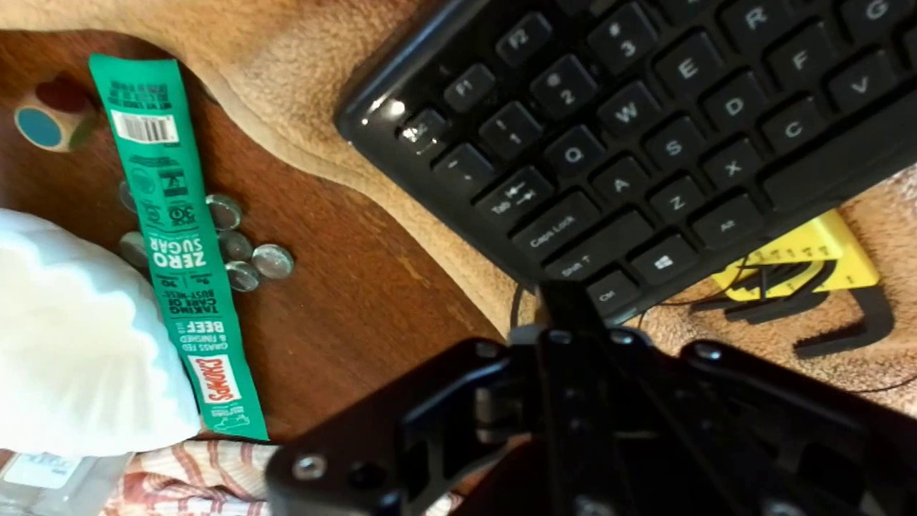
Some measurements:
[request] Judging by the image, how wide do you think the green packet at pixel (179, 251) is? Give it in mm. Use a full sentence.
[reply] Width-wise, the green packet at pixel (179, 251) comes in at 32 millimeters.
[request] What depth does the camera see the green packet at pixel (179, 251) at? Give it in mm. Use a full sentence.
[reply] Measured from the camera, the green packet at pixel (179, 251) is 232 millimeters away.
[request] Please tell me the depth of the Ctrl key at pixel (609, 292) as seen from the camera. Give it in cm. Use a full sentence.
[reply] Along the camera's viewing axis, the Ctrl key at pixel (609, 292) is 19.7 centimeters out.
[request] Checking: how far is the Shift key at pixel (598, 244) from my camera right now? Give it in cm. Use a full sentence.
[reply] The estimated depth of the Shift key at pixel (598, 244) from the camera is 18.2 centimeters.
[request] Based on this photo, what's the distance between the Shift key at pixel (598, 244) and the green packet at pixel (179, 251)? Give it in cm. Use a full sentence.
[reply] The estimated distance from the green packet at pixel (179, 251) to the Shift key at pixel (598, 244) is 17.9 centimeters.
